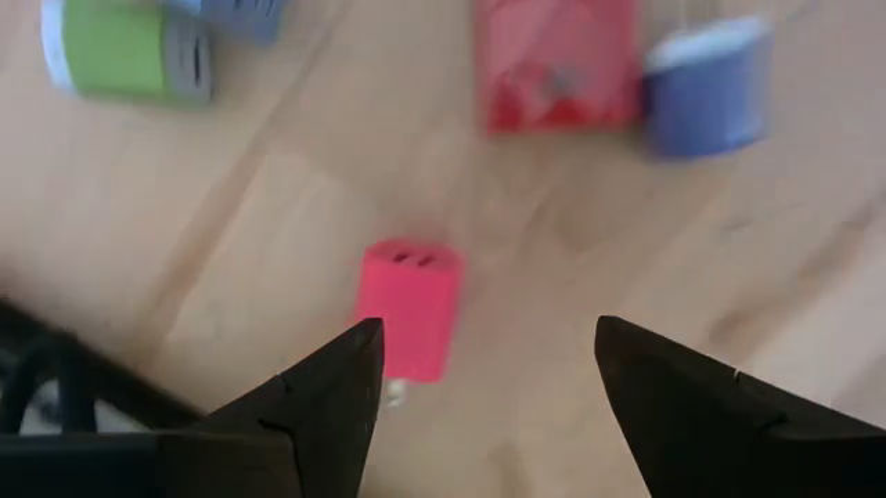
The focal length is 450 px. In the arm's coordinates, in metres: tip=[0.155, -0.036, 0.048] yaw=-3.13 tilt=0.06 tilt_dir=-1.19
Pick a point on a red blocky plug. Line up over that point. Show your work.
Red blocky plug: at (410, 281)
Spot straight below the gripper: (477, 253)
Gap right in the picture ≈ -0.023 m
Gap up in the picture ≈ -0.002 m
Picture right, in the arm's axes = (cos(yaw), sin(yaw)) = (cos(-3.13), sin(-3.13)) = (-1.000, -0.012)
Picture up, in the arm's axes = (-sin(yaw), cos(yaw)) = (0.012, -1.000)
Move = gap right × picture right + gap up × picture up = -0.023 × (-1.000, -0.012) + (-0.002) × (0.012, -1.000) = (0.023, 0.002) m
New position = tip + move = (0.155, -0.036) + (0.023, 0.002) = (0.178, -0.034) m
Length of the move = √(0.023² + 0.002²) = 0.023 m
Lined up to begin with (within 0.02 m)? 0.023 ≥ 0.02, so no
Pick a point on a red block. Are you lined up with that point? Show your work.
Red block: at (558, 54)
Spot straight below the gripper: (477, 253)
Gap right in the picture ≈ 0.022 m
Gap up in the picture ≈ 0.068 m
Picture right, in the arm's axes = (cos(yaw), sin(yaw)) = (cos(-3.13), sin(-3.13)) = (-1.000, -0.012)
Picture up, in the arm's axes = (-sin(yaw), cos(yaw)) = (0.012, -1.000)
Move = gap right × picture right + gap up × picture up = 0.022 × (-1.000, -0.012) + 0.068 × (0.012, -1.000) = (-0.021, -0.068) m
New position = tip + move = (0.155, -0.036) + (-0.021, -0.068) = (0.134, -0.104) m
Length of the move = √((-0.021)² + (-0.068)²) = 0.071 m
Lined up (within 0.02 m)? 0.071 ≥ 0.02, so no
